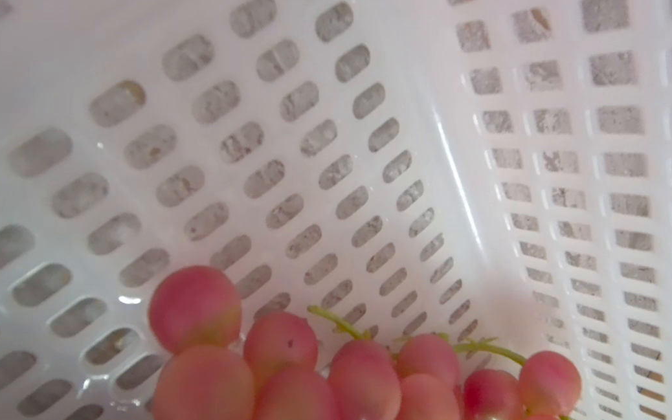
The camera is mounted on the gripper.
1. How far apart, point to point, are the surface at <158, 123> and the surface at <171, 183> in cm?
Best guess: 1.2 centimeters.
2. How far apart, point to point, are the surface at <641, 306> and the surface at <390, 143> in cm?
Best guess: 8.0 centimeters.
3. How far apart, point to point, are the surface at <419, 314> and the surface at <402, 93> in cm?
Best guess: 6.5 centimeters.
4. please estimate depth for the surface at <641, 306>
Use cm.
I'd estimate 11.3 centimeters.
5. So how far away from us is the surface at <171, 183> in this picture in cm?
About 9.5 centimeters.
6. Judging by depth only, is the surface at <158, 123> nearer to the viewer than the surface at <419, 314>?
yes
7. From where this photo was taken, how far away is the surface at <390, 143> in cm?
It's roughly 11.6 centimeters from the lens.
